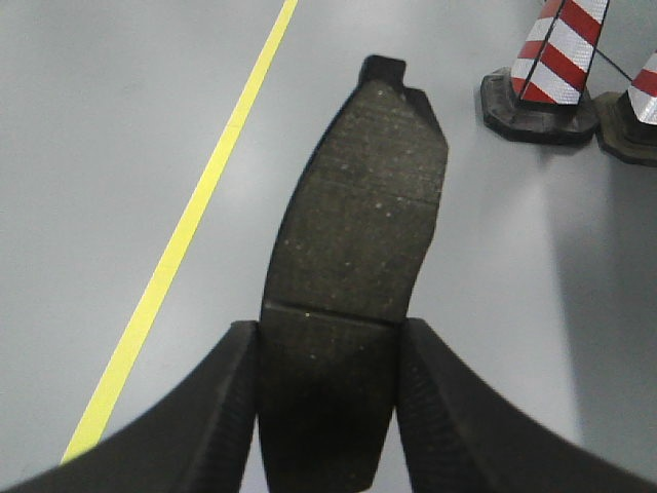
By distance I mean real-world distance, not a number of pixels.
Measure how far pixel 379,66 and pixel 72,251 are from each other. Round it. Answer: My estimate is 1.4 m.
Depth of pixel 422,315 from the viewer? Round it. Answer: Depth: 1.3 m.
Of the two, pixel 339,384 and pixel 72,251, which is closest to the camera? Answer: Pretty sure it's pixel 339,384.
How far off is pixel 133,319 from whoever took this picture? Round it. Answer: It's 1.2 m away.
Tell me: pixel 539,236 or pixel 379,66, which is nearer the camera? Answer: The closer one is pixel 379,66.
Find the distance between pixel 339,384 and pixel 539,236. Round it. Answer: 1.4 m
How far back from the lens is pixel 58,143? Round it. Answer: Somewhere near 1.6 m.
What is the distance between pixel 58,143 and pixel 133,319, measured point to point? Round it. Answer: Around 0.8 m, point to point.
